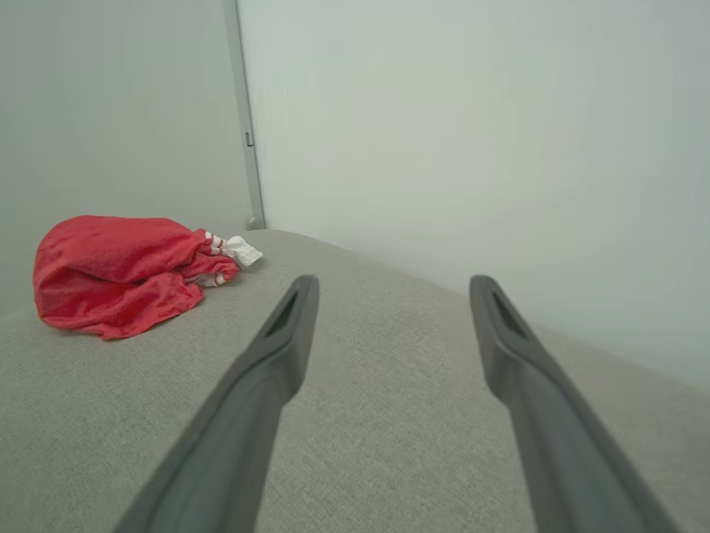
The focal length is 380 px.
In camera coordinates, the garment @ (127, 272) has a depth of 444 mm.
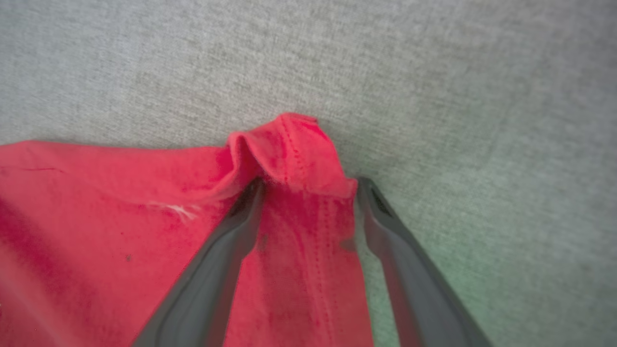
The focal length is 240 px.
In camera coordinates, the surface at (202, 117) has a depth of 116 mm.
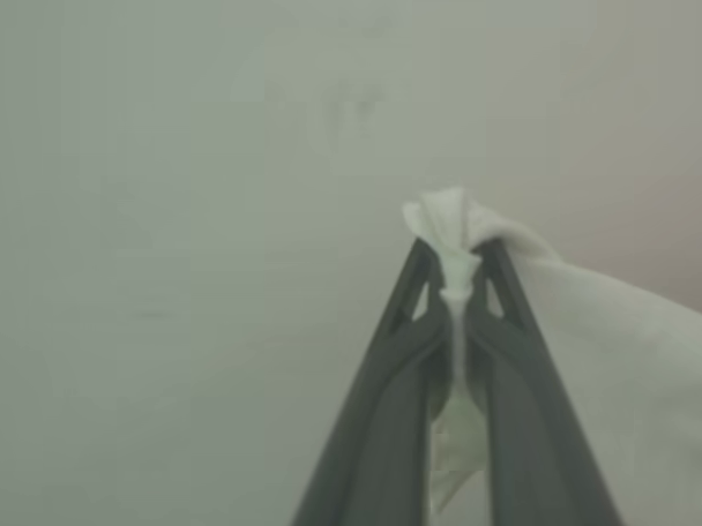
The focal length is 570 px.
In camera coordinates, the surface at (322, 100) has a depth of 249 mm.
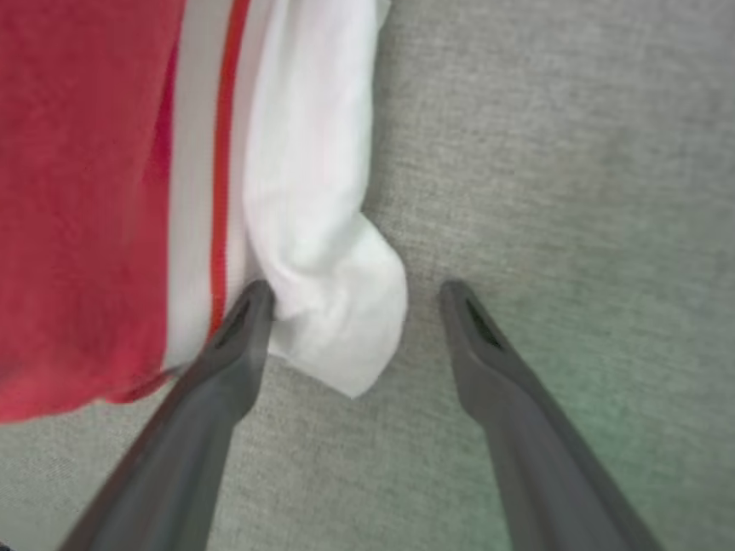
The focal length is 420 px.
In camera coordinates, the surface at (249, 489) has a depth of 113 mm.
